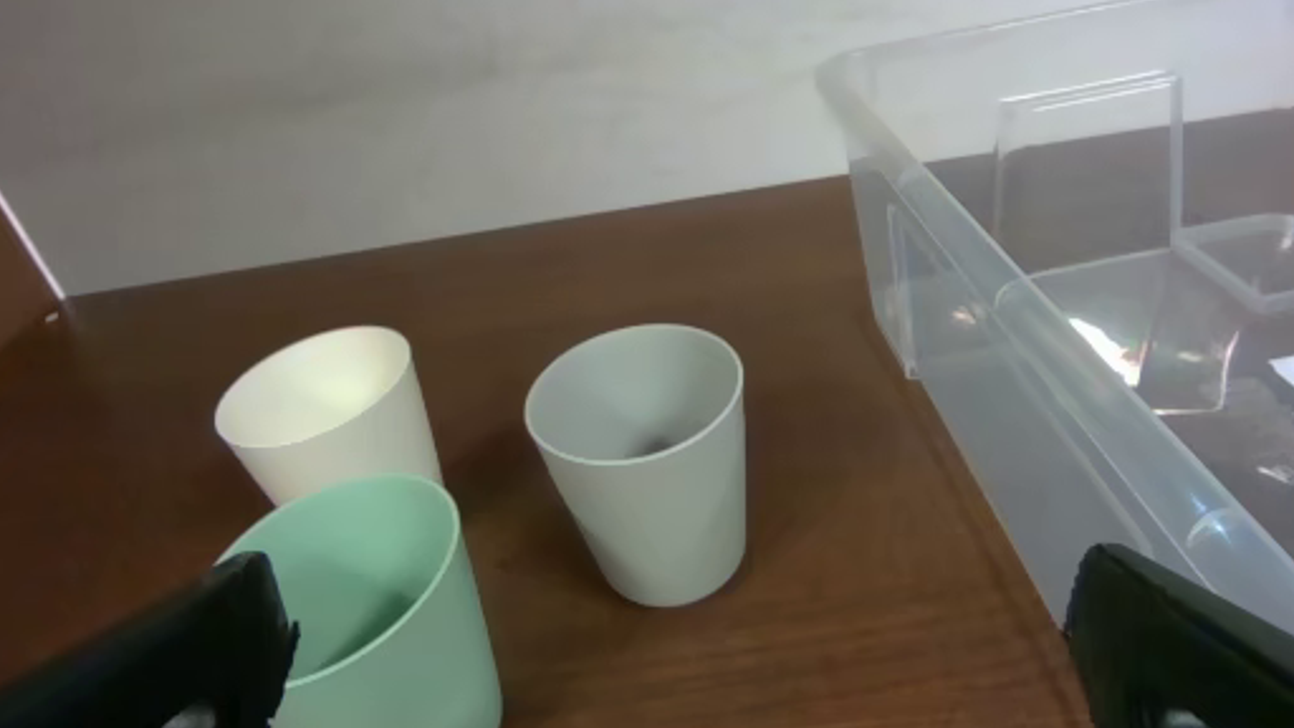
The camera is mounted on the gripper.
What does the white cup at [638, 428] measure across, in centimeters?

6.5 cm

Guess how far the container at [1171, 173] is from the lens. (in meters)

0.428 m

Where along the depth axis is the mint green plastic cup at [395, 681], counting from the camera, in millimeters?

214 mm

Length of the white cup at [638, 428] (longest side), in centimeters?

10.0 cm

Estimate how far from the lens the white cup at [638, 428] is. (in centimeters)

33.2 cm

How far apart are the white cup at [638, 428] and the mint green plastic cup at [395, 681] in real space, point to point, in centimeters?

13.9 cm

